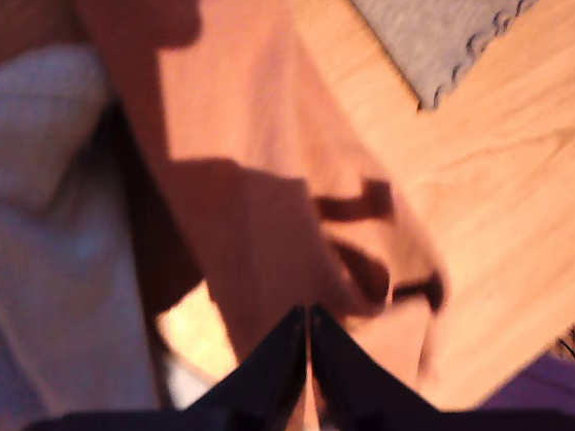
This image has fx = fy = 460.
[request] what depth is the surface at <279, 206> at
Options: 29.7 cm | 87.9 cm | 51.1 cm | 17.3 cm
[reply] 17.3 cm
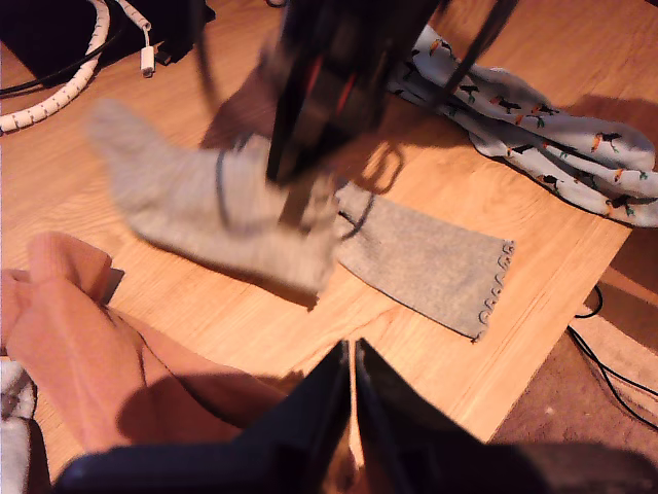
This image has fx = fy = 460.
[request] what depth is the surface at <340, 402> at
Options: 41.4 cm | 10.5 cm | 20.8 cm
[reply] 10.5 cm
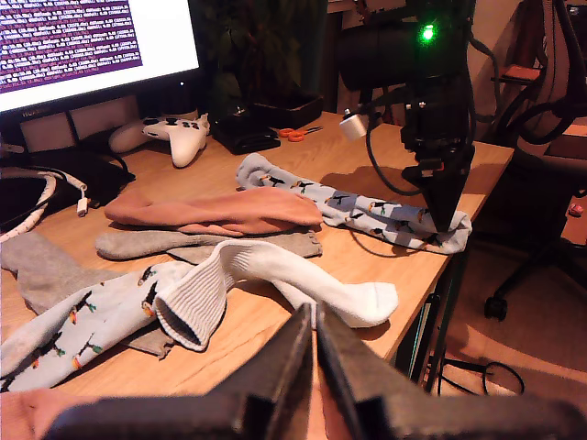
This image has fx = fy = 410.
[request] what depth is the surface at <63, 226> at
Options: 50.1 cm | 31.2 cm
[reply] 50.1 cm
